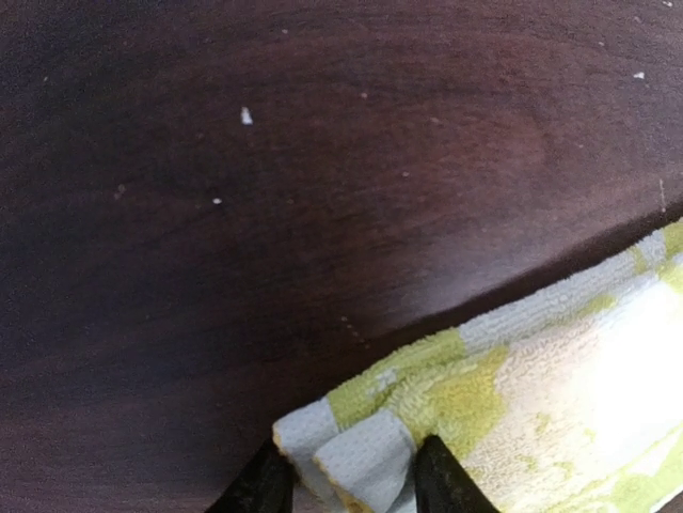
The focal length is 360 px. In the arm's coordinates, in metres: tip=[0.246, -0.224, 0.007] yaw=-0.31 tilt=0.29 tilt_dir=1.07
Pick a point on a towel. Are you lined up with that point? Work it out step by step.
Towel: pixel (549, 392)
Going straight down, the gripper lands at: (354, 453)
Error right in the image ≈ 0.055 m
Error up in the image ≈ 0.020 m
Image right, in the arm's axes = (cos(yaw), sin(yaw)) = (cos(-0.31), sin(-0.31)) = (0.952, -0.305)
Image up, in the arm's axes = (-sin(yaw), cos(yaw)) = (0.305, 0.952)
Move = error right × image right + error up × image up = 0.055 × (0.952, -0.305) + 0.020 × (0.305, 0.952) = (0.058, 0.002) m
New position = tip + move = (0.246, -0.224) + (0.058, 0.002) = (0.304, -0.222) m
Length of the move = √(0.058² + 0.002²) = 0.058 m
Lined up (within 0.02 m)? 0.058 ≥ 0.02, so no
